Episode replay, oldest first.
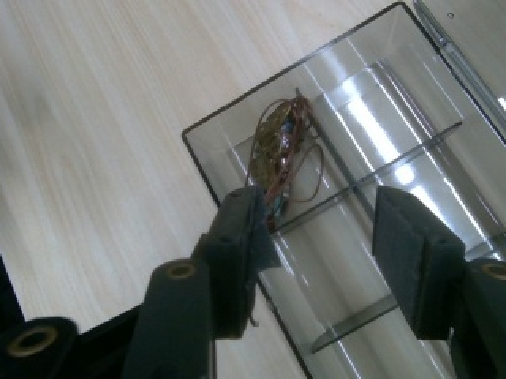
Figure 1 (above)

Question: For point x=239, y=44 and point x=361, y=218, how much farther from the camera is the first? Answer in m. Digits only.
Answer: 0.034

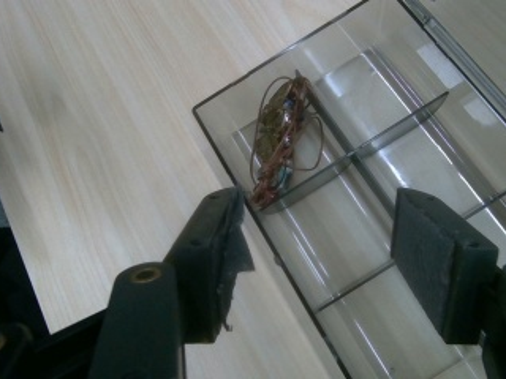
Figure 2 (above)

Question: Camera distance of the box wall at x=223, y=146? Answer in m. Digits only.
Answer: 0.223

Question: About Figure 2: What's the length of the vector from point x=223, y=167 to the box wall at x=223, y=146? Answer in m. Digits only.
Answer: 0.014

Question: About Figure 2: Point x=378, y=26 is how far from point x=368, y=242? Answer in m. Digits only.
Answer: 0.132

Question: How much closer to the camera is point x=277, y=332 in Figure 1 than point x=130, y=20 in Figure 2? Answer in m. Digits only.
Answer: 0.077

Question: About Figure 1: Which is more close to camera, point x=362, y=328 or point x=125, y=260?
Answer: point x=362, y=328

